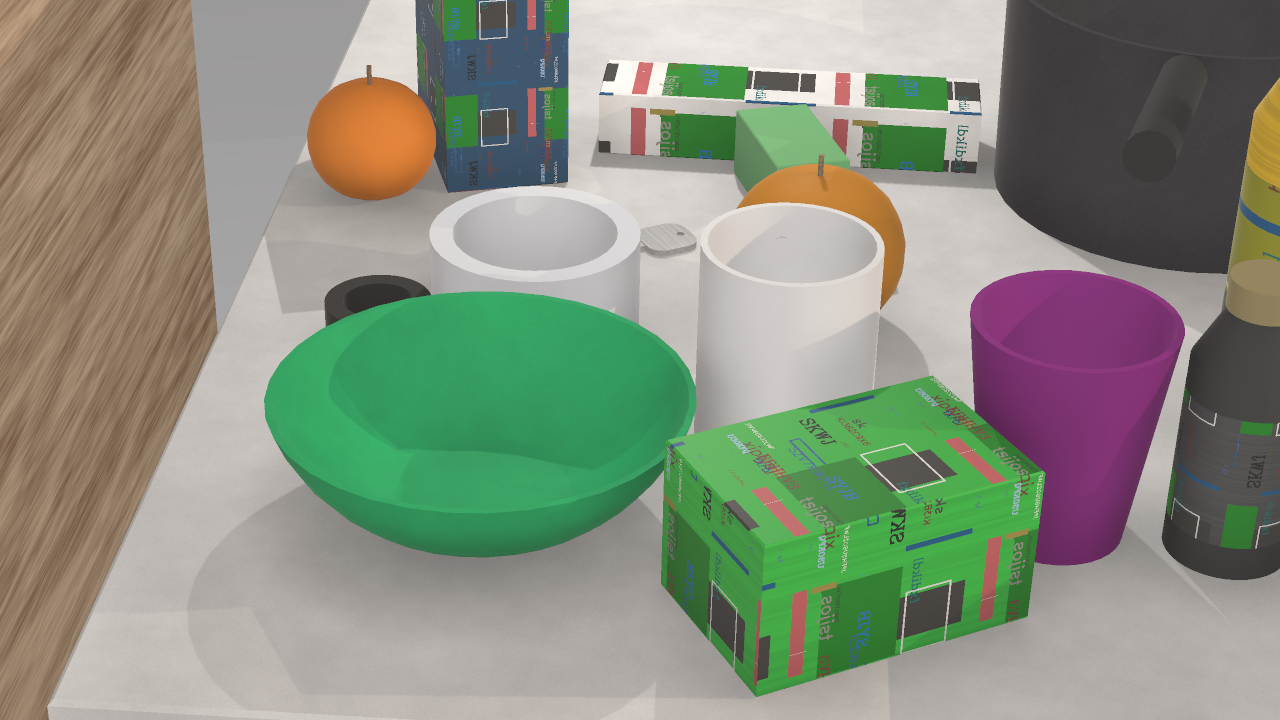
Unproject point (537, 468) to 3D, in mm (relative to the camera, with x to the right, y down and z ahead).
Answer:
(-43, 46, 991)

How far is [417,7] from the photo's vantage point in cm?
126.5

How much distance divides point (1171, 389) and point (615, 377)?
0.846 ft

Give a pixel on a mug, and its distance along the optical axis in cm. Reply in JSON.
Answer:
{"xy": [782, 323], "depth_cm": 94.6}

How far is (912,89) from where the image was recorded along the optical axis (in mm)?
1265

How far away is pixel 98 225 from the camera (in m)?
1.88

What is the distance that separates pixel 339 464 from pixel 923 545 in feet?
0.83

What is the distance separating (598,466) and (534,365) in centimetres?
6.2

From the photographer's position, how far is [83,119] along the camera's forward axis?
5.988ft

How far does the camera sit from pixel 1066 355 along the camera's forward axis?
38.06 inches

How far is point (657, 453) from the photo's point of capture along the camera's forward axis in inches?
37.73

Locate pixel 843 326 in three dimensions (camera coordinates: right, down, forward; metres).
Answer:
(0.082, -0.014, 0.953)

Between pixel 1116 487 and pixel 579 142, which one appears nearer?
pixel 1116 487

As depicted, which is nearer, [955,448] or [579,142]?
[955,448]

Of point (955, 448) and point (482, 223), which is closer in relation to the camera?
point (955, 448)

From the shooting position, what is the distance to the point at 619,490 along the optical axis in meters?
0.90

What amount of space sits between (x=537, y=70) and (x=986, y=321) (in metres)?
0.35

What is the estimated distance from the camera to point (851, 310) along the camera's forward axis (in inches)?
37.45
